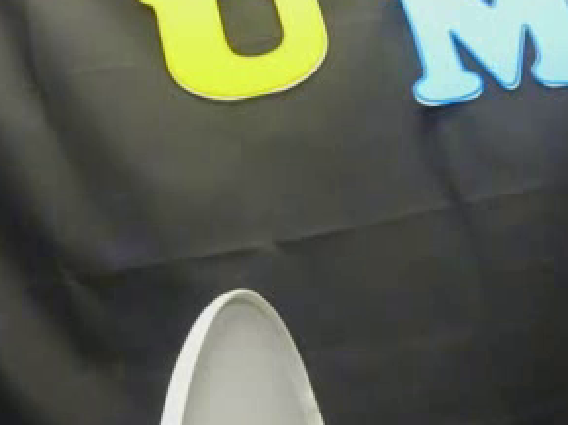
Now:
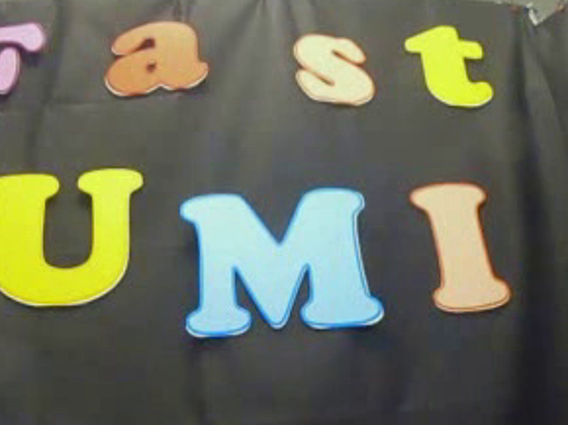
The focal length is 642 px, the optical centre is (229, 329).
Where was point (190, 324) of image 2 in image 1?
[419, 92]
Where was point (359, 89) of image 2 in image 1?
out of view
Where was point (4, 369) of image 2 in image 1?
[216, 173]
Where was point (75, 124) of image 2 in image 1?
out of view
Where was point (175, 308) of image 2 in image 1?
[395, 80]
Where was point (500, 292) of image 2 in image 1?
out of view
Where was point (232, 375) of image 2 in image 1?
[473, 143]
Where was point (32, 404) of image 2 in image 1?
[263, 208]
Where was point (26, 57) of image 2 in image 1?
out of view
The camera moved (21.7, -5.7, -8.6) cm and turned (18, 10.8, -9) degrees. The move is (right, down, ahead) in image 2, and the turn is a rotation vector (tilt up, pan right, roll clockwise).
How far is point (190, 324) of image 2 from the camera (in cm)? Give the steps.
Match in image 1: (419, 92)
Lens distortion: too large to triangulate
Depth by eye ≈ 111.7 cm
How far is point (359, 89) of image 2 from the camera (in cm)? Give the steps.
Match in image 1: out of view, so can't triangulate
Depth by eye ≈ 127.7 cm
